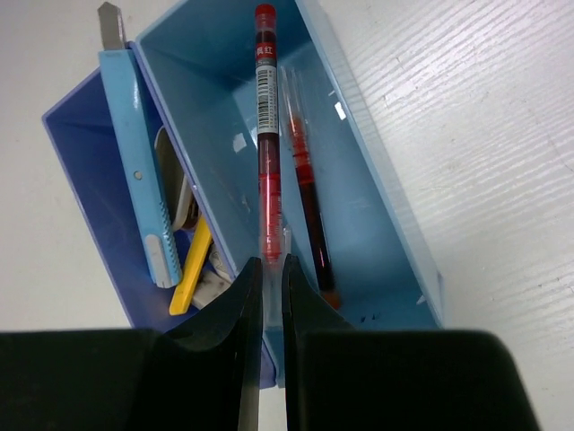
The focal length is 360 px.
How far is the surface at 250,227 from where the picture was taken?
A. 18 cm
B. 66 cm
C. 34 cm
A
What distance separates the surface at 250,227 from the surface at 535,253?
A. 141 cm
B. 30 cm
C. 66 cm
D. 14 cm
D
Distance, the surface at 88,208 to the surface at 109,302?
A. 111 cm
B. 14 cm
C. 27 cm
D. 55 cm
B
